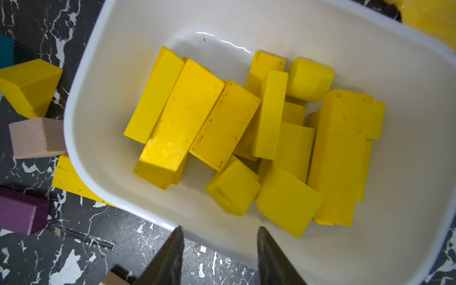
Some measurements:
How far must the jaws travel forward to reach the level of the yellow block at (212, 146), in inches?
1.7
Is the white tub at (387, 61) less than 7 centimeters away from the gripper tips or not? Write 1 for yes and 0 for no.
0
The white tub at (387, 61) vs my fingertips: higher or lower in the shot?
higher
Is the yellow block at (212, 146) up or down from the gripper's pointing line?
up
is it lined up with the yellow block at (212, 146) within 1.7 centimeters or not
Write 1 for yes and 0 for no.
0
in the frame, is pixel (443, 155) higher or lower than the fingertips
higher
